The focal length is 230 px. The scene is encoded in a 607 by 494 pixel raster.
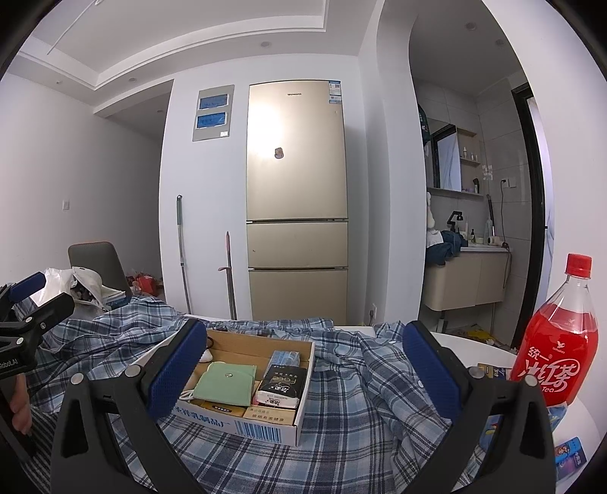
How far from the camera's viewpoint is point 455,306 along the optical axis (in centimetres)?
128.3

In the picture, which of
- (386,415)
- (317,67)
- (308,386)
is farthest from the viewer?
(317,67)

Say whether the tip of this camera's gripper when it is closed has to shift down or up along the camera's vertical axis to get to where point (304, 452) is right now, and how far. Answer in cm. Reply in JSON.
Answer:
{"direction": "down", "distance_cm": 16.9}

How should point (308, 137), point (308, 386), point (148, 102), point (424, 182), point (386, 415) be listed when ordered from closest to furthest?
point (386, 415)
point (308, 386)
point (308, 137)
point (424, 182)
point (148, 102)

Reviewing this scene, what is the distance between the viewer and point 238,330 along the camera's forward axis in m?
0.445

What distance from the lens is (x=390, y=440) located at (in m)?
0.177

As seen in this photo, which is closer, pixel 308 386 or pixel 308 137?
pixel 308 386

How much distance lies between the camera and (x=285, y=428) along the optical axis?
0.588 feet

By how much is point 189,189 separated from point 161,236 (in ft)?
1.527

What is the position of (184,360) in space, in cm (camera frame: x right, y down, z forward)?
(-4.7, 4.2, 7.6)

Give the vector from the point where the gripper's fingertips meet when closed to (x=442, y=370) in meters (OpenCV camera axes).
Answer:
(0.047, 0.004, -0.067)

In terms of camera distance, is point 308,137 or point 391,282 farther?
point 391,282

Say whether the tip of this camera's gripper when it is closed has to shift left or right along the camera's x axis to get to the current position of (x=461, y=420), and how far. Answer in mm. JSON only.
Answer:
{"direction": "right", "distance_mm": 42}

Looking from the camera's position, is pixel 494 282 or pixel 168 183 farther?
pixel 168 183

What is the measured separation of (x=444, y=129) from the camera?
5.042ft

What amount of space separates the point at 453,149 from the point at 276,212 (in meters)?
1.645

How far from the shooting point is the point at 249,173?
1134 mm

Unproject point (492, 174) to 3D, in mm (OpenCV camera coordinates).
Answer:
(1691, -706, 1479)

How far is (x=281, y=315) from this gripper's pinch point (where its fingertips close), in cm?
114.8

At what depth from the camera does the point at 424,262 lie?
126.0 cm

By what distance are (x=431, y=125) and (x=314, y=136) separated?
1221 mm

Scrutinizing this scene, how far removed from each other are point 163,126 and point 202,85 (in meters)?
1.562

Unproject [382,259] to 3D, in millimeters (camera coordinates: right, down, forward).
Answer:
(490, 36, 1377)

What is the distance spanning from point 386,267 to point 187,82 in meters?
2.247

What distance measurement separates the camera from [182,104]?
153.0 centimetres

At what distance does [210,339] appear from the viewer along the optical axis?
375mm

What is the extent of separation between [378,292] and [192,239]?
1.434 meters
